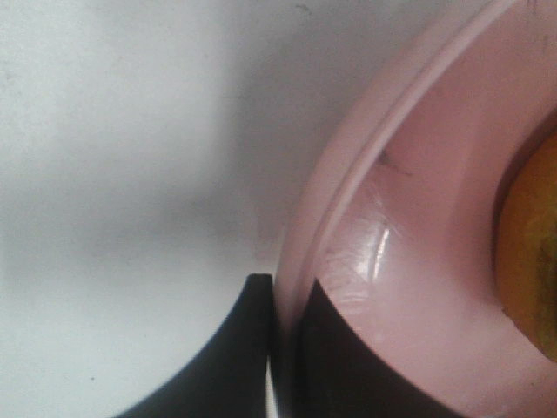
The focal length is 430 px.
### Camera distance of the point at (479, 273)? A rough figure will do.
I'd say 6 in.

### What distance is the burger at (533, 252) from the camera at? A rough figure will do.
5 in, roughly.

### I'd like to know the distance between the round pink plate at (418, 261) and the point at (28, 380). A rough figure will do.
About 5 in apart.

